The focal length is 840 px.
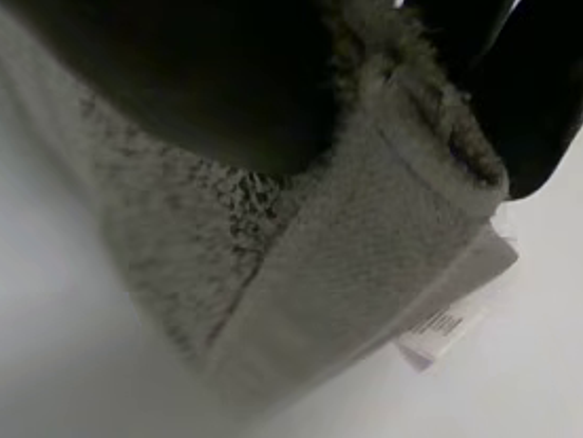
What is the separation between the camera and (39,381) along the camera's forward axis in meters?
0.271

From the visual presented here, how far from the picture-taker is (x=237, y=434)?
0.989 feet

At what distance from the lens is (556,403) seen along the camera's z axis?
1.312 feet

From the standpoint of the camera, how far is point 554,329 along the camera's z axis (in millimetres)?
420

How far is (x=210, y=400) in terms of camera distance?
0.300m

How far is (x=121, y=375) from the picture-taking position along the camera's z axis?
28.6 cm

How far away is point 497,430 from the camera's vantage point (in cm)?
37.2

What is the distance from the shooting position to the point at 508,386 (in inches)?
15.23
